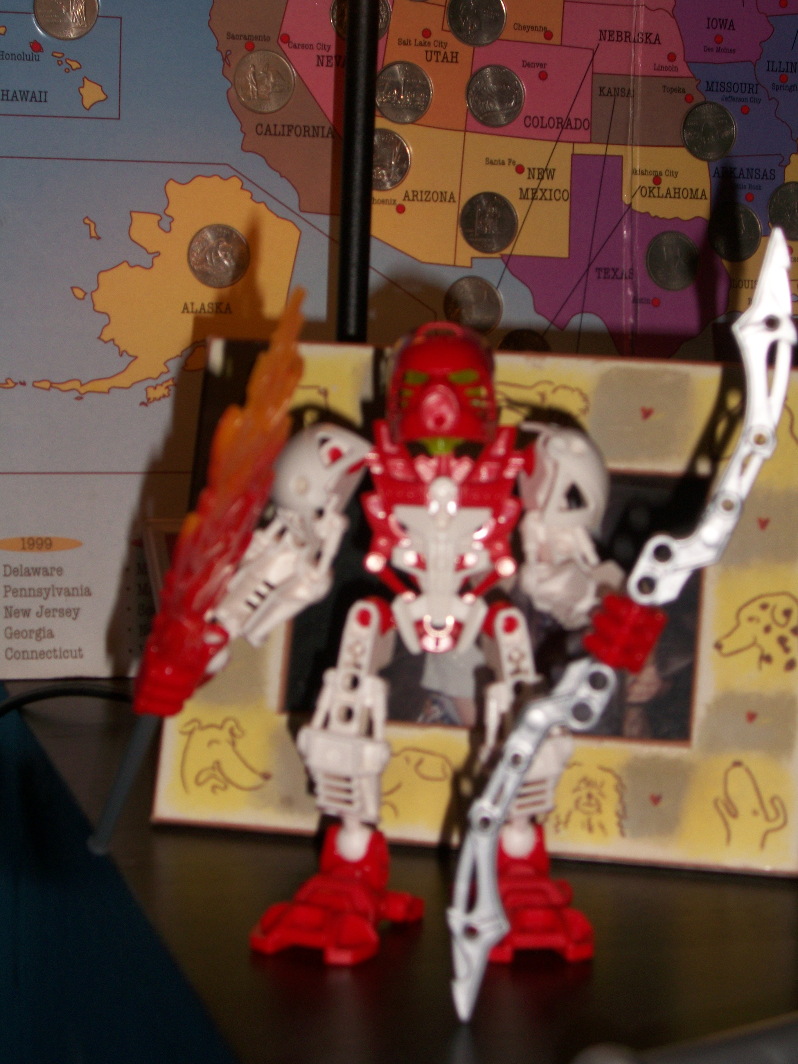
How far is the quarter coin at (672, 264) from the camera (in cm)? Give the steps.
Edges: (673, 230), (673, 291)
Real size ≈ 2.4 cm
Size in the image = 291 − 230 = 61 px
Focal length ≈ 2580 px
Distance from the camera = focal length × real size ÷ size in the image = 2580 × 2.4 ÷ 61 = 101.5 cm
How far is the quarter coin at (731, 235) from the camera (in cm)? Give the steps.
Edges: (734, 202), (734, 262)
Real size ≈ 2.4 cm
Size in the image = 262 − 202 = 60 px
Distance from the camera = focal length × real size ÷ size in the image = 2580 × 2.4 ÷ 60 = 103.2 cm
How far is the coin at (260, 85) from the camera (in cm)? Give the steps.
Edges: (264, 50), (264, 113)
Real size ≈ 2.4 cm
Size in the image = 113 − 50 = 63 px
Distance from the camera = focal length × real size ÷ size in the image = 2580 × 2.4 ÷ 63 = 98.3 cm
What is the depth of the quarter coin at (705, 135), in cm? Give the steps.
Edges: (708, 101), (708, 161)
Real size ≈ 2.5 cm
Size in the image = 161 − 101 = 60 px
Distance from the camera = focal length × real size ÷ size in the image = 2580 × 2.5 ÷ 60 = 107.5 cm
